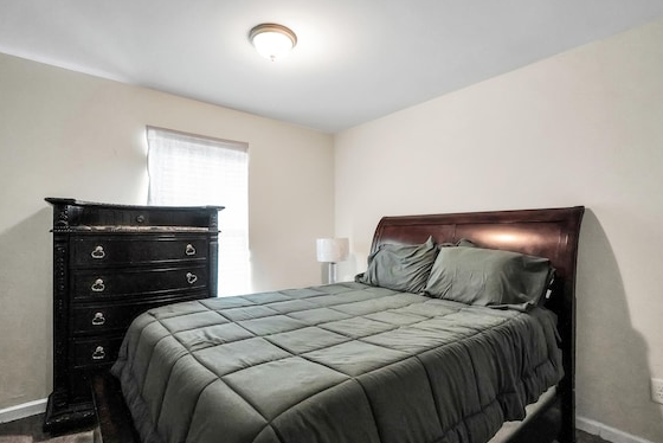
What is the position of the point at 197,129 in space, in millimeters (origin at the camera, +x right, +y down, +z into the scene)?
(-1247, -846, 3001)

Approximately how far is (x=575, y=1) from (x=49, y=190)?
3.51 metres

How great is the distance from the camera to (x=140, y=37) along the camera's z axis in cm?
203

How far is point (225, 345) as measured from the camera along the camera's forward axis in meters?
1.27

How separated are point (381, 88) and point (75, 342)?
2.88 meters

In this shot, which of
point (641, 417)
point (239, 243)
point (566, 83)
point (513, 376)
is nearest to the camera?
point (513, 376)

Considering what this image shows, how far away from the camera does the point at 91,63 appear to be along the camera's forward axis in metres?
2.33

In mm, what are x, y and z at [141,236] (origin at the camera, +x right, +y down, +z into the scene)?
(-1301, 104, 2191)

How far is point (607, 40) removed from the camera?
2059mm

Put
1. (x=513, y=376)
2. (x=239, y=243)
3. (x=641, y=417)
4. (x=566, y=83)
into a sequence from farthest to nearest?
1. (x=239, y=243)
2. (x=566, y=83)
3. (x=641, y=417)
4. (x=513, y=376)

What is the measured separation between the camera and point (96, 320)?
200 cm

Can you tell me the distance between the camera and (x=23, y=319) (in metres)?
2.18

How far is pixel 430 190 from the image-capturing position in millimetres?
3003

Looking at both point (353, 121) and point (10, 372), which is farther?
point (353, 121)

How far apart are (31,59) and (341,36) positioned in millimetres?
2179

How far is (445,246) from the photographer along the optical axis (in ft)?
8.13

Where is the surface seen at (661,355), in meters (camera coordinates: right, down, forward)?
(1.84, 0.75, 1.79)

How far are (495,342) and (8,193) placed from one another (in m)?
3.10

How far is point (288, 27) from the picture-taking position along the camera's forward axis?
1959mm

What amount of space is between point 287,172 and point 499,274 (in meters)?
2.42

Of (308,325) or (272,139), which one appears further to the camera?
(272,139)

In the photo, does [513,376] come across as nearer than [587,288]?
Yes

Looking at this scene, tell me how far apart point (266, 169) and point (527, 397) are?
2.90 m
